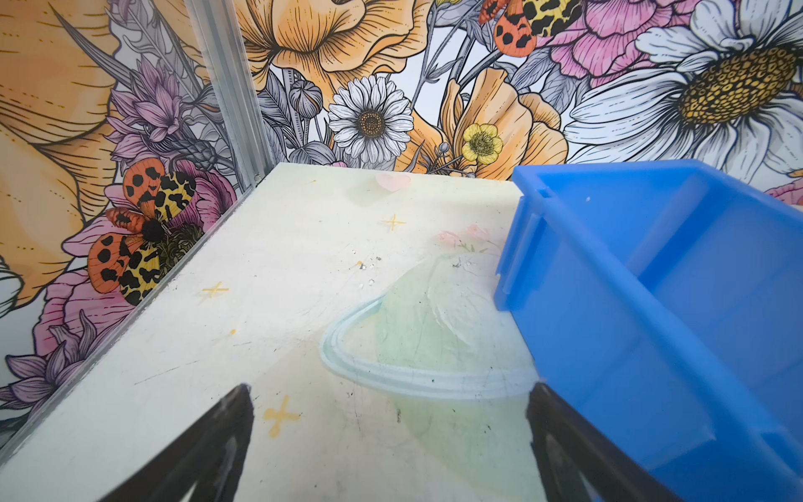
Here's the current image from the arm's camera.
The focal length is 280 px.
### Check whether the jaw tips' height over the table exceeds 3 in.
yes

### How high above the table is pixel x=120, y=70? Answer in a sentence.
Its height is 5.8 in.

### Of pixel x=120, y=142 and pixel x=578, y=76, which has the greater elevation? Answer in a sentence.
It's pixel x=578, y=76.

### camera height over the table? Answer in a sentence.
The camera is at 8.1 in.

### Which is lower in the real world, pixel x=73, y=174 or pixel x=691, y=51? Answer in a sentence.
It's pixel x=73, y=174.

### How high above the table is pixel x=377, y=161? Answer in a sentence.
It's 0.0 in up.

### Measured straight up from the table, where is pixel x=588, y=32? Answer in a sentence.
Its height is 6.7 in.

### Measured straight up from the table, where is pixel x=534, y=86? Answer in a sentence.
Its height is 4.6 in.

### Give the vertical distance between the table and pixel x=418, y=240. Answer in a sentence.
It's 0.0 in up.

